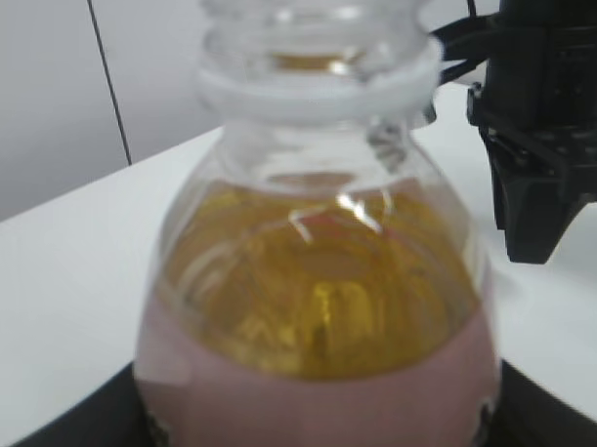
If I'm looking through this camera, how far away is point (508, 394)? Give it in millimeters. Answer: About 83mm
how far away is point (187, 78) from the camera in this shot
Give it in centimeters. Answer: About 59.2cm
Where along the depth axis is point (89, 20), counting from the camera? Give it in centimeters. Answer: About 47.9cm
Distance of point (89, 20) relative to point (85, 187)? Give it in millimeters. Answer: About 171mm
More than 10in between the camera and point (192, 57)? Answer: Yes
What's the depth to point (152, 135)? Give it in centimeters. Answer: About 58.7cm
